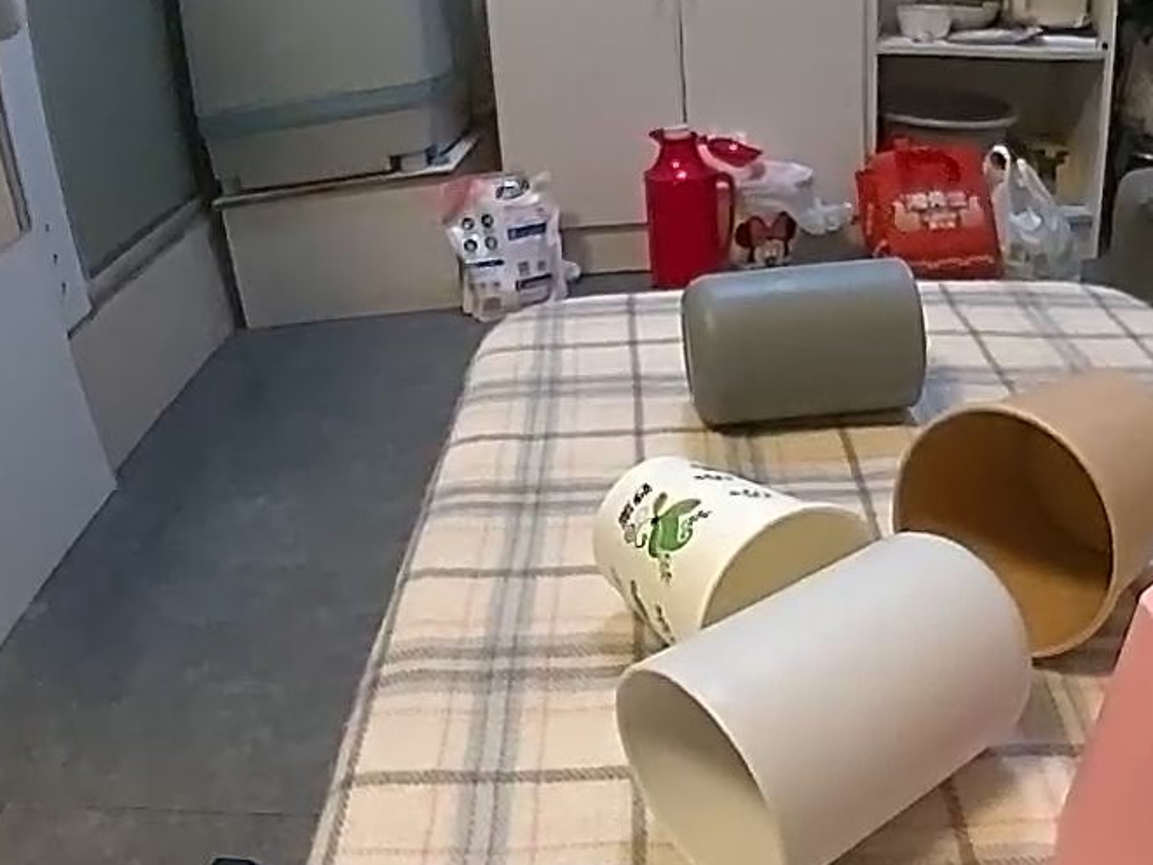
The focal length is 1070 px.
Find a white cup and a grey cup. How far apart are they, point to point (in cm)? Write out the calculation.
White cup: at (825, 736), depth ≈ 25.7 cm
Grey cup: at (803, 339), depth ≈ 46.0 cm
Offset across the image ≈ 14.2 cm
Depth offset = 46.0 - 25.7 = 20.3 cm
Total distance = √(offset across the image² + depth offset²) = √(14.2² + 20.3²) = 24.8 cm
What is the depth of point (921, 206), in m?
1.84
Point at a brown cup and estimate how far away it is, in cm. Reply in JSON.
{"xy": [1052, 501], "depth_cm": 40.5}
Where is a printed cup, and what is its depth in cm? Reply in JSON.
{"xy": [712, 544], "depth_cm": 31.4}
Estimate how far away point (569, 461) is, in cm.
47.6
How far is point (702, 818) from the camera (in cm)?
30.2
